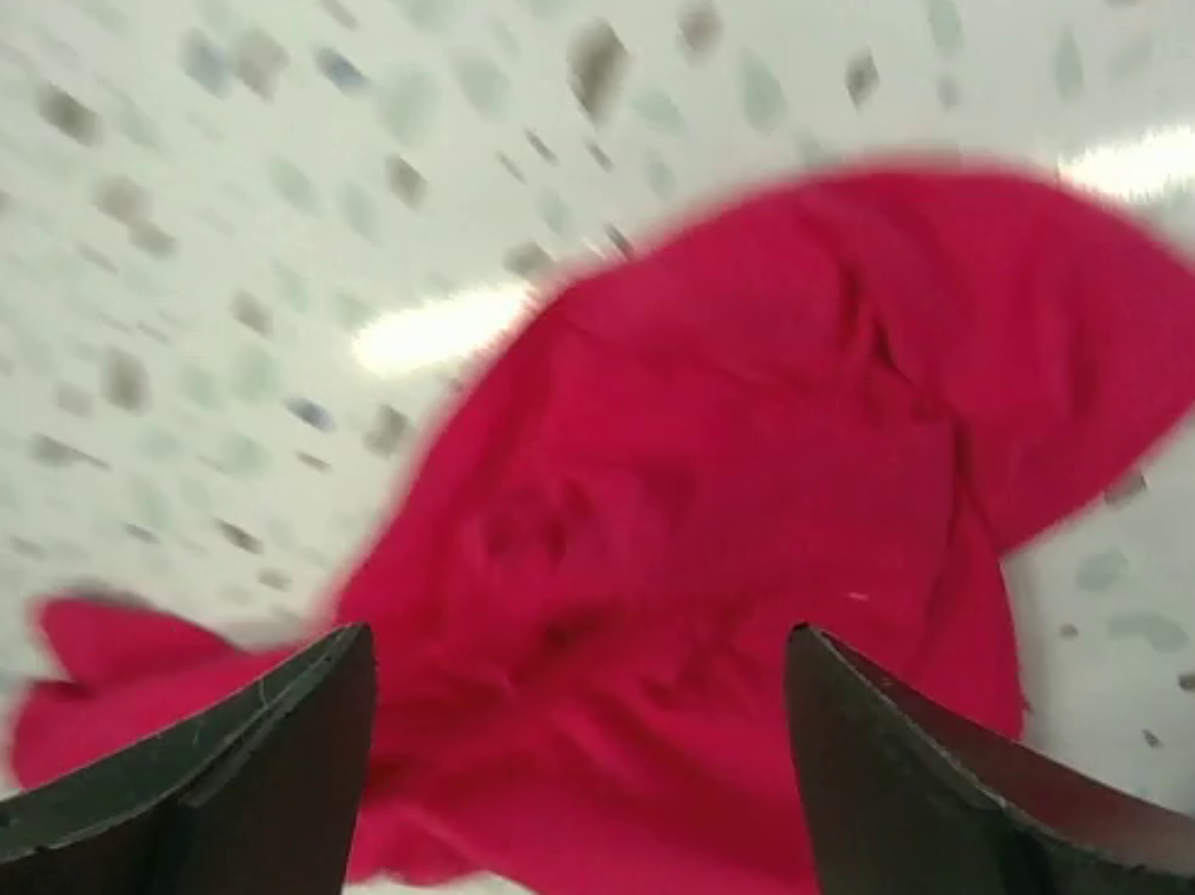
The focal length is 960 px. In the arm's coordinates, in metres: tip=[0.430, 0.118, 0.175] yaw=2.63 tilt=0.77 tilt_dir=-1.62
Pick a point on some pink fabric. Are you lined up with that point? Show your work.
Pink fabric: pixel (818, 406)
Going straight down, the gripper lands at: (781, 497)
Error right in the picture ~ 0.009 m
Error up in the picture ~ 0.027 m
Picture right, in the arm's axes = (cos(yaw), sin(yaw)) = (cos(2.63), sin(2.63)) = (-0.872, 0.490)
Picture up, in the arm's axes = (-sin(yaw), cos(yaw)) = (-0.490, -0.872)
Move = error right * picture right + error up * picture up = 0.009 * (-0.872, 0.490) + 0.027 * (-0.490, -0.872) = (-0.021, -0.019) m
Target = tip + move = (0.430, 0.118) + (-0.021, -0.019) = (0.409, 0.099) m
Length of the move = sqrt((-0.021)**2 + (-0.019)**2) = 0.028 m
Lined up (within 0.02 m)? 0.028 >= 0.02, so no
